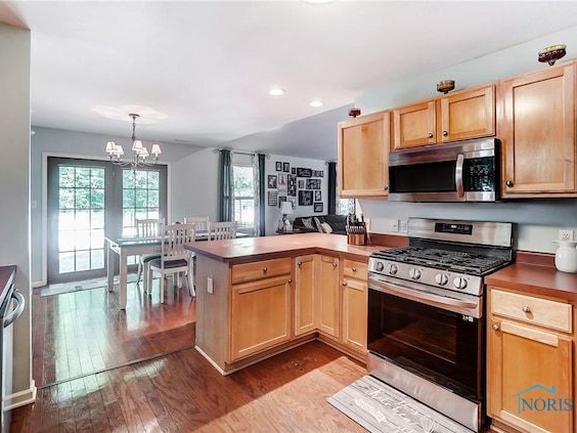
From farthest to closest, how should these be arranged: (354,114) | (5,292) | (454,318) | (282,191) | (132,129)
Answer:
1. (282,191)
2. (132,129)
3. (354,114)
4. (454,318)
5. (5,292)

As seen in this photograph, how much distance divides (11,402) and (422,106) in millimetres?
3312

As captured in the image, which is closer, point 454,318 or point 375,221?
point 454,318

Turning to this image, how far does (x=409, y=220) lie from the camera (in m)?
2.63

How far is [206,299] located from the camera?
102 inches

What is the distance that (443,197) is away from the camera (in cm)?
215

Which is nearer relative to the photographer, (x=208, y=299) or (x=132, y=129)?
(x=208, y=299)

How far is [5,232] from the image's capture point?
1943mm

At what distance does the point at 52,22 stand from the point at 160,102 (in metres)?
1.51

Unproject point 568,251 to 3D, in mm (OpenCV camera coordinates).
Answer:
(1594, 198, 1752)

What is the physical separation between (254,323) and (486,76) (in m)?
2.49

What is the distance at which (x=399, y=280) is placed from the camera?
2.05 metres

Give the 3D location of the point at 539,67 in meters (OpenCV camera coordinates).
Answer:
(1.62, -0.97, 2.00)

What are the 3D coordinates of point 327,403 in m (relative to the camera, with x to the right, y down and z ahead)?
(0.25, 1.19, 2.01)

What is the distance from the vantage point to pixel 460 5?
1.67m

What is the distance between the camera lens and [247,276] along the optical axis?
2.35 m

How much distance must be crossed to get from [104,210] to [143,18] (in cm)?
409

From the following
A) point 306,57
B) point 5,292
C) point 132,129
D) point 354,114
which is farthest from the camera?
point 132,129

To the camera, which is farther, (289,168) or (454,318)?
(289,168)

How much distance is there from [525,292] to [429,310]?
515 mm

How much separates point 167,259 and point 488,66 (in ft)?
12.6

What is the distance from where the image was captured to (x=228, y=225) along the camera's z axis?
444cm

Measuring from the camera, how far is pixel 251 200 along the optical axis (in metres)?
7.06
